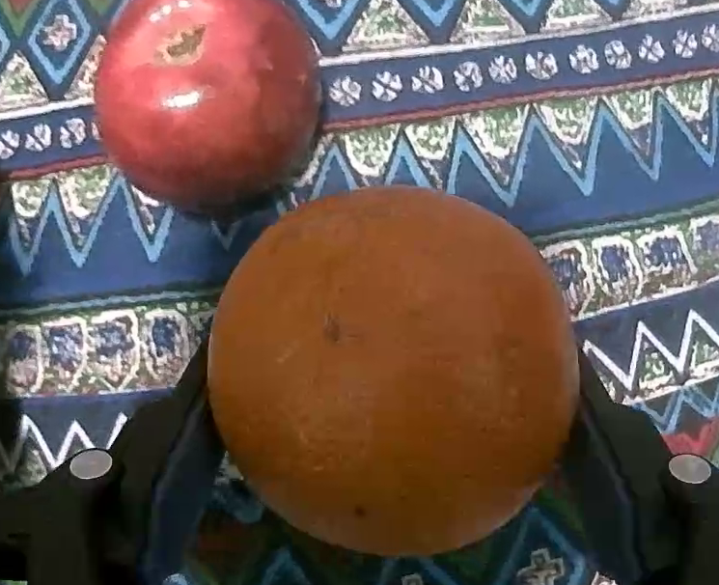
> Camera-to-surface at column 366, row 518 range?
1) 16.5 cm
2) 8.3 cm
2
> Camera-to-surface at column 649, row 248 range?
1) 17.6 cm
2) 12.2 cm
1
> Camera-to-surface at column 467, row 125 range?
1) 33.9 cm
2) 59.2 cm
3) 19.4 cm
3
> Camera-to-surface at column 494, row 450 range?
1) 8.0 cm
2) 3.7 cm
1
> Camera-to-surface at column 371, row 30 range?
1) 12.6 cm
2) 8.0 cm
3) 19.7 cm
3
